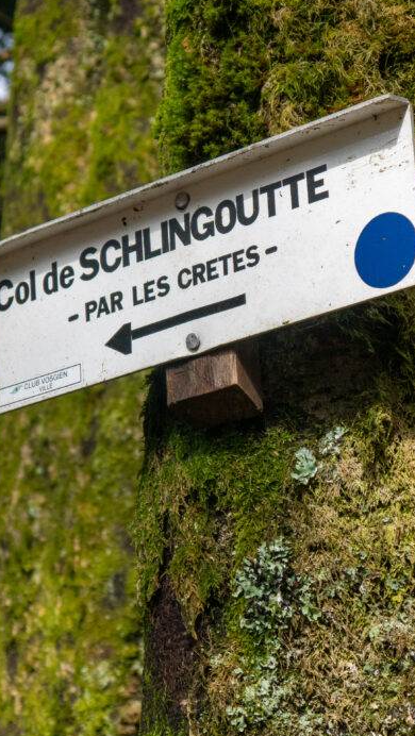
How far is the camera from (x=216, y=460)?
6.06ft

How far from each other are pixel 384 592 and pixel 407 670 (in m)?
0.11

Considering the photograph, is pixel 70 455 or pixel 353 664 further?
pixel 70 455

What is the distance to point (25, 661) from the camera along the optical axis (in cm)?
364

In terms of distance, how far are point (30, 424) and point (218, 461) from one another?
7.13 ft

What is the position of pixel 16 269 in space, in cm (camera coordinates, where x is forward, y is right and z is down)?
(225, -39, -20)

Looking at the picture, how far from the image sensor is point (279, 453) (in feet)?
5.85

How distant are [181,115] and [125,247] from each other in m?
0.27

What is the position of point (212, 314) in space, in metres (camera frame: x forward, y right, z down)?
(1.89, 0.01, -0.09)

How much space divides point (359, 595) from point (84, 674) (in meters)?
2.08

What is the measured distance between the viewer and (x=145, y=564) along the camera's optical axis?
1943 mm

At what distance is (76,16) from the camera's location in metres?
4.27

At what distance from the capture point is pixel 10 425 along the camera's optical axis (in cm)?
396

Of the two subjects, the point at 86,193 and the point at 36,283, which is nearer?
the point at 36,283

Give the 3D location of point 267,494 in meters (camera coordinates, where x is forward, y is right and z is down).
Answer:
(1.77, 0.09, 0.20)

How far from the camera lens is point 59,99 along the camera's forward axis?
4191 millimetres

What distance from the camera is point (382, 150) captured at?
173 centimetres

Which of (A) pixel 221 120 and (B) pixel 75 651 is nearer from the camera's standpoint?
(A) pixel 221 120

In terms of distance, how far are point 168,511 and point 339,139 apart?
680 mm

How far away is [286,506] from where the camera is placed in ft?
5.72

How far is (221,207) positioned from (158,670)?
2.60ft

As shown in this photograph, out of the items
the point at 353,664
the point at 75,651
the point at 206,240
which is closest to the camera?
the point at 353,664

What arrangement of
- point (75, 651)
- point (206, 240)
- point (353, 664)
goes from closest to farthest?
1. point (353, 664)
2. point (206, 240)
3. point (75, 651)
